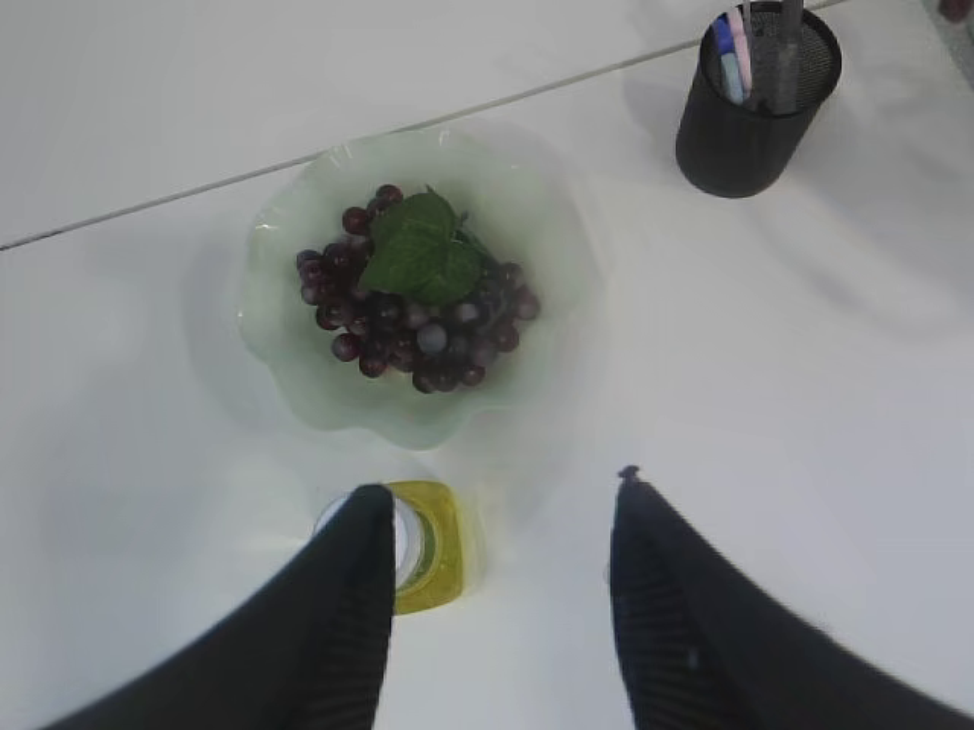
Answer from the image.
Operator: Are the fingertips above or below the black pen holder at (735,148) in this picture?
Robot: In the picture, the fingertips are below the black pen holder at (735,148).
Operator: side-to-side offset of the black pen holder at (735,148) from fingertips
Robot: For the black pen holder at (735,148): 15.5 centimetres to the right.
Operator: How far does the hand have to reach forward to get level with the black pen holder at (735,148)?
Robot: I'd say 39.7 centimetres.
